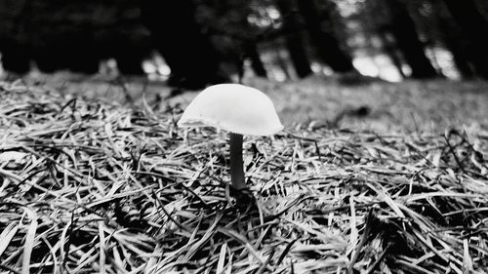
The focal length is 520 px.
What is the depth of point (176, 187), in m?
0.224
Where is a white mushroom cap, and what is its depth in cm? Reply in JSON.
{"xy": [232, 110], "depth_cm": 19.6}
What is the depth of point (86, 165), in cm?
24.0
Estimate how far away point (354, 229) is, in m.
0.201
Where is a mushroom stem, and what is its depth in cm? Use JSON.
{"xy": [236, 162], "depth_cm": 21.3}
